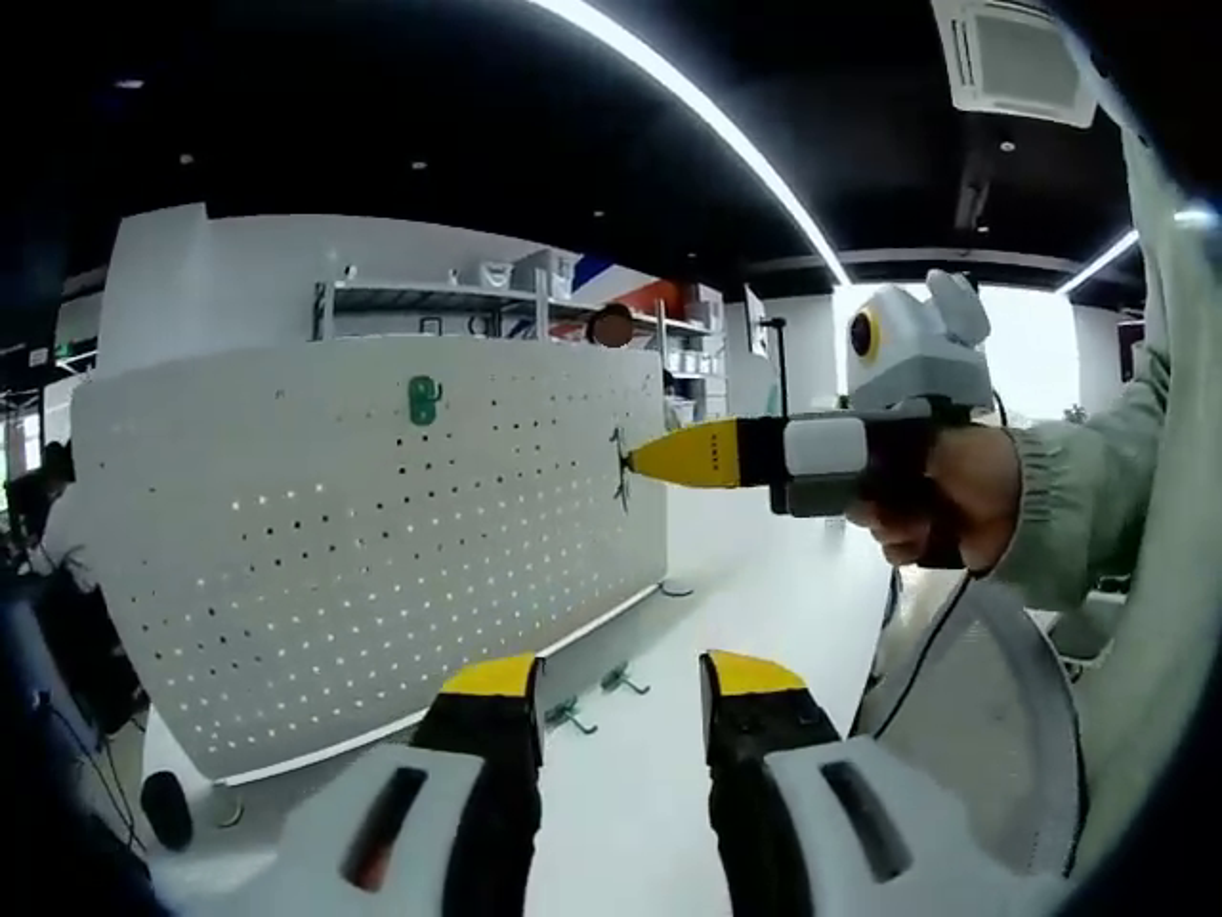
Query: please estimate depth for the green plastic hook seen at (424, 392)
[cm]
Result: Approx. 32.3 cm.
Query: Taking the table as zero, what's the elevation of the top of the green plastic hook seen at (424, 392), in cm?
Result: Approx. 32.8 cm.
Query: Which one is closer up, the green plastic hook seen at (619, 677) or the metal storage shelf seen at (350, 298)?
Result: The green plastic hook.
